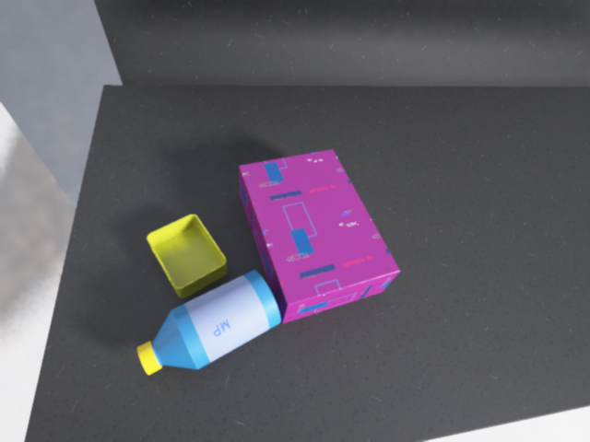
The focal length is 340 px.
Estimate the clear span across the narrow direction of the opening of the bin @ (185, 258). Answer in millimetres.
~65 millimeters
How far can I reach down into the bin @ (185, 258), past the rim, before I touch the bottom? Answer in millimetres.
~29 millimeters
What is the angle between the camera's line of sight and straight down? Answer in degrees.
~34 deg
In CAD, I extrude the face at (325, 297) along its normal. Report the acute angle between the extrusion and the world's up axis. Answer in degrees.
~89 deg
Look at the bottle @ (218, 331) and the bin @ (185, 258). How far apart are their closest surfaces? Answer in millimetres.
~23 millimeters
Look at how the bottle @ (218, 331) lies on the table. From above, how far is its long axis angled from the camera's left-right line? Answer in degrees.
~31 deg
